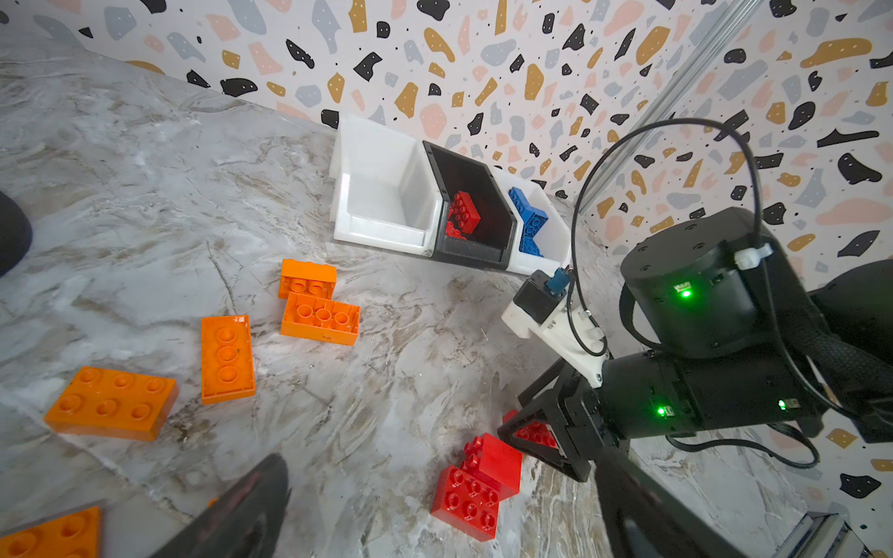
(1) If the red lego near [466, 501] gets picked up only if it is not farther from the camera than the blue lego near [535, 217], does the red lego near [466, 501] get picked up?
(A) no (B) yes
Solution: B
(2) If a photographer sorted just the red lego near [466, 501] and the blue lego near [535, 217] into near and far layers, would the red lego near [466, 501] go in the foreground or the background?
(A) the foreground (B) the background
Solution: A
